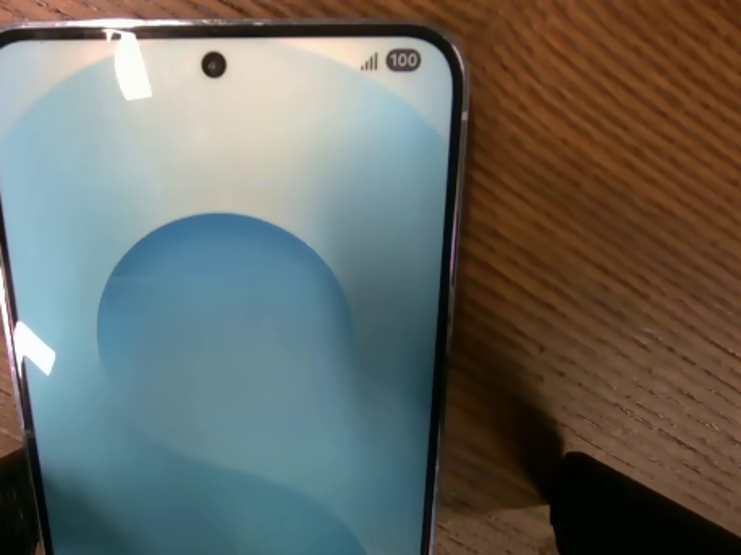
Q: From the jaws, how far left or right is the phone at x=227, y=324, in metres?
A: 0.012 metres left
